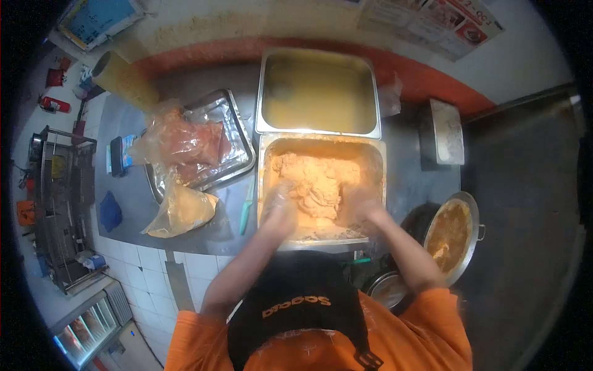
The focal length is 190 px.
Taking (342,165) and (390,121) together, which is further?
(390,121)

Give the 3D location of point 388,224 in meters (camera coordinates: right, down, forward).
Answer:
(0.189, 0.095, 0.377)

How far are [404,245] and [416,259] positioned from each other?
1.65 inches

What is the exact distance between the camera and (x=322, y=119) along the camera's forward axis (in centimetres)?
55.6

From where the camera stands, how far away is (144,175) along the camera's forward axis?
18.90 inches

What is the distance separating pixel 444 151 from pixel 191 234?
129.8 centimetres

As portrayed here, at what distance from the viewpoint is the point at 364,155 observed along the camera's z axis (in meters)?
0.546

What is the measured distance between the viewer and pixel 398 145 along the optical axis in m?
0.862

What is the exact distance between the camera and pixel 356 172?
580 mm

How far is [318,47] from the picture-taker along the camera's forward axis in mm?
495

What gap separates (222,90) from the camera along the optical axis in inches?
21.04

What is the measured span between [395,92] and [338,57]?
0.257 meters

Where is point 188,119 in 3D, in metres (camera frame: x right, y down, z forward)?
(-0.383, -0.206, 0.537)

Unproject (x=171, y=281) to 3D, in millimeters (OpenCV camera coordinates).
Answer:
(-1218, 940, 1291)

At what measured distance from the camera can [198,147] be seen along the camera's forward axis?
0.482 metres

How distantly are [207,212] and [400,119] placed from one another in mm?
956

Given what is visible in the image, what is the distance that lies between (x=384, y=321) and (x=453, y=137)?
1.070 meters

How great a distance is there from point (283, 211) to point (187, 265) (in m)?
1.478

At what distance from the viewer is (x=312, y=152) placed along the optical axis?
0.549m
